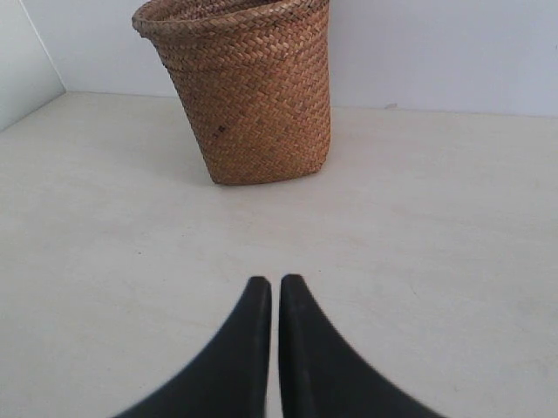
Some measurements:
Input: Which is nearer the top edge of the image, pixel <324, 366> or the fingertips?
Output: The fingertips.
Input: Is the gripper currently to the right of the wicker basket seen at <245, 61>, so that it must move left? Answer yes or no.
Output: Yes.
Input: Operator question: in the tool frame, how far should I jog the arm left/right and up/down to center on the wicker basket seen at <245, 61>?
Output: 0.030 metres left, 0.041 metres up.
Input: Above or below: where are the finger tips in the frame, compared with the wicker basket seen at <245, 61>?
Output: Below.
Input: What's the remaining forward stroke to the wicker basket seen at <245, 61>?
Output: 0.394 metres.
